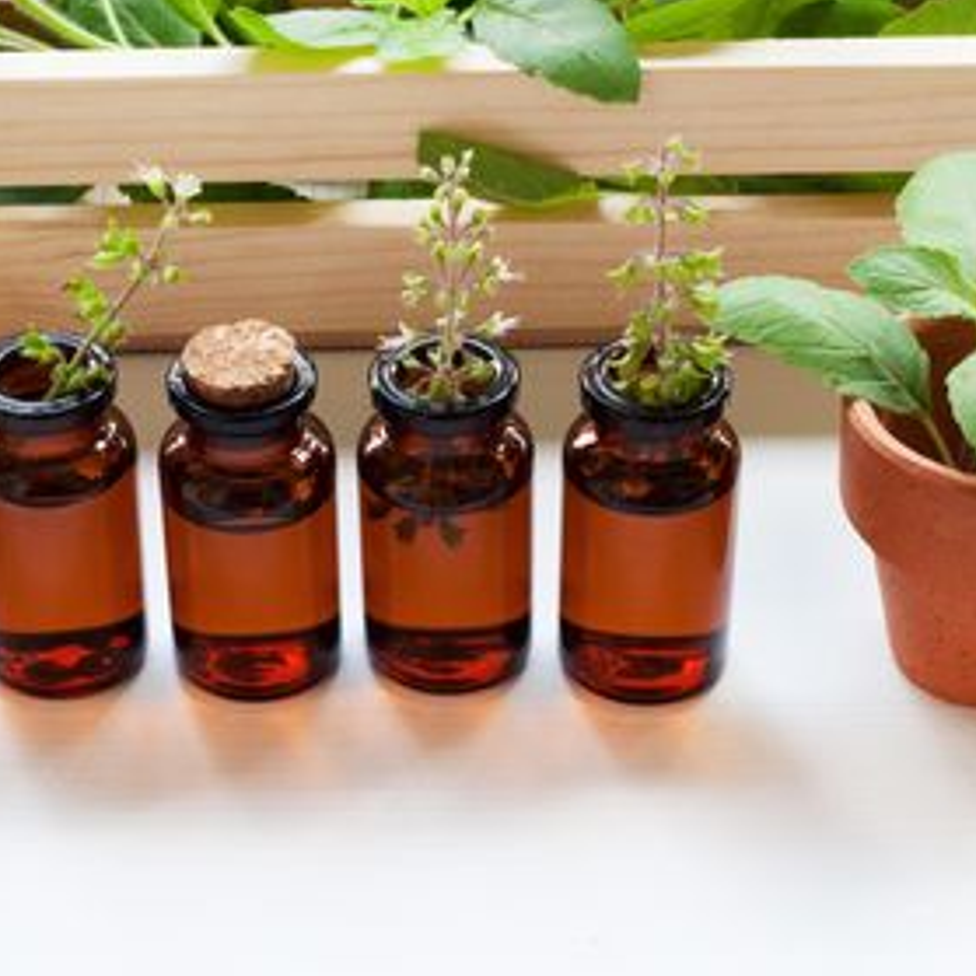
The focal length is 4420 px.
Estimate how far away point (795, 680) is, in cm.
94.9
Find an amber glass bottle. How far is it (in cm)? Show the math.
Position in the image: (253, 540)
Edges: (264, 697), (288, 341)
Apparent span = √((288 - 264)² + (697 - 341)²) = 357 px
True span ≈ 7.4 cm
Depth = focal length · true span / apparent span = 4420 · 7.4 / 357 = 91.6 cm
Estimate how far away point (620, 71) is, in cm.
97.0
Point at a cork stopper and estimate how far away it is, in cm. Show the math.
Position in the image: (239, 365)
Edges: (187, 369), (299, 351)
Apparent span = √((299 - 187)² + (369 - 351)²) = 113 px
True span ≈ 2.3 cm
Depth = focal length · true span / apparent span = 4420 · 2.3 / 113 = 90.0 cm
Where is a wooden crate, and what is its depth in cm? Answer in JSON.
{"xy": [295, 134], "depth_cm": 100.1}
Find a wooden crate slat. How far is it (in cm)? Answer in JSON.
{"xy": [358, 110], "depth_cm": 99.6}
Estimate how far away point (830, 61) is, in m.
0.992
